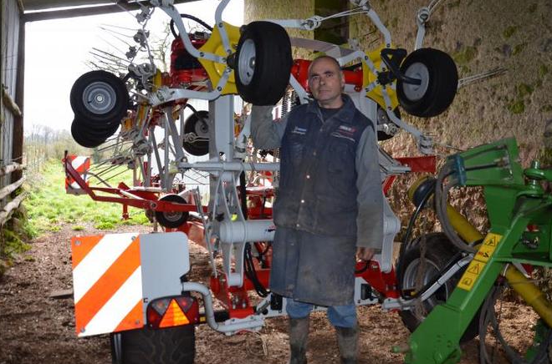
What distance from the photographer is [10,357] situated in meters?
3.52

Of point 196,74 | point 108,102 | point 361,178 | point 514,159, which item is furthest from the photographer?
point 196,74

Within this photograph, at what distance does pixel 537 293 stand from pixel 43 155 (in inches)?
725

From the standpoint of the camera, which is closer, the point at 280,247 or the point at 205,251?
the point at 280,247

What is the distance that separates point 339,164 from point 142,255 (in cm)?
127

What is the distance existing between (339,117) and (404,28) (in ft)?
14.8

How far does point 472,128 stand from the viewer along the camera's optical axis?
5.72 metres

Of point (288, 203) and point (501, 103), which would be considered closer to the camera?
point (288, 203)

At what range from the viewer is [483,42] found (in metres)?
5.56

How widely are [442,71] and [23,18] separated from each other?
28.2 feet

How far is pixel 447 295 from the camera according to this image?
3961mm

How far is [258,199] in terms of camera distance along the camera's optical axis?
6.04 m

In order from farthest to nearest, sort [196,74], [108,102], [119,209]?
[119,209], [196,74], [108,102]

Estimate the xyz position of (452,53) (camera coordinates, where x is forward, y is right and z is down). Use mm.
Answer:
(6087, 2112, -1540)

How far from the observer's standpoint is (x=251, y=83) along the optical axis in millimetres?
3022

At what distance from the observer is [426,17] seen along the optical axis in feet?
13.1

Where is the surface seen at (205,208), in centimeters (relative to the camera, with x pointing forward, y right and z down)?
(852, -121, 45)

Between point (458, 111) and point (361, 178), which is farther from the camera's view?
point (458, 111)

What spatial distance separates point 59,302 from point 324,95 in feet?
11.7

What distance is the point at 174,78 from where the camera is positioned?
4489 mm

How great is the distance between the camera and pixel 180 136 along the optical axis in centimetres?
531

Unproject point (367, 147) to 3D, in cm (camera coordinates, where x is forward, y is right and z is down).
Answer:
(306, 56, -21)

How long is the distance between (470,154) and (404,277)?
1.89 meters
